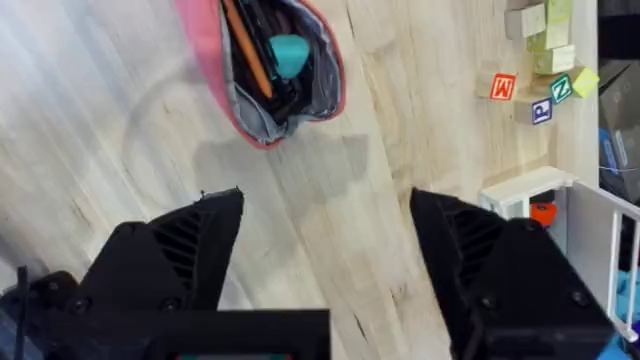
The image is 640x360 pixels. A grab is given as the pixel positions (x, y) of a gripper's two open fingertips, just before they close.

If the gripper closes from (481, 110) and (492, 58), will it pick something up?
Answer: Yes

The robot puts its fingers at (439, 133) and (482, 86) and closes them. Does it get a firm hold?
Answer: No

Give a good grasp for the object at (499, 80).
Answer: [[486, 105], [493, 65]]

